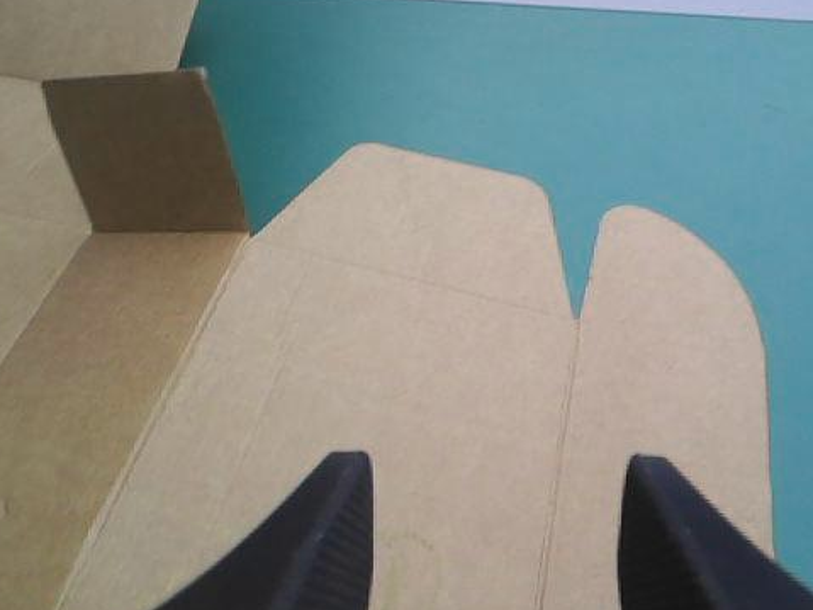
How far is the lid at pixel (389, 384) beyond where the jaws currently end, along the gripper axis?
11.0 in
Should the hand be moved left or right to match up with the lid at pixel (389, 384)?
Left
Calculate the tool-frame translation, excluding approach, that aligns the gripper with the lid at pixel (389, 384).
2.0 in left / 4.8 in down
